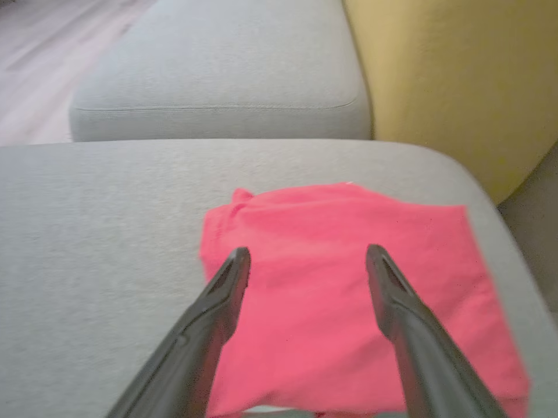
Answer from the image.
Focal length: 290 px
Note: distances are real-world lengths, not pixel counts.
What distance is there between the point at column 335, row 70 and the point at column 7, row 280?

562 millimeters

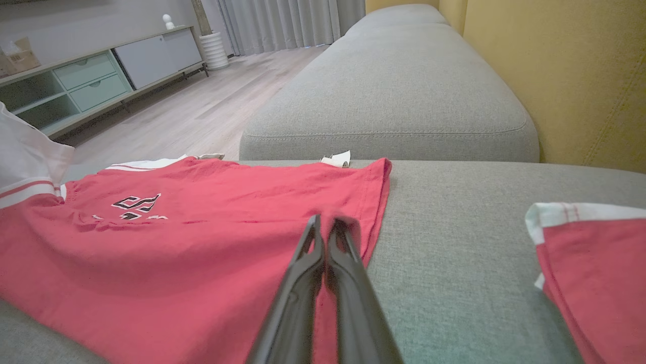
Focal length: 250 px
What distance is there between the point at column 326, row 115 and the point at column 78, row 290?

407 millimeters

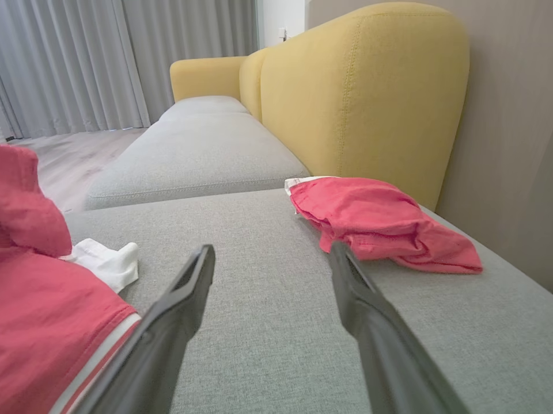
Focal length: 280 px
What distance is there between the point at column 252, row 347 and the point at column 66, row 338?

123 millimeters

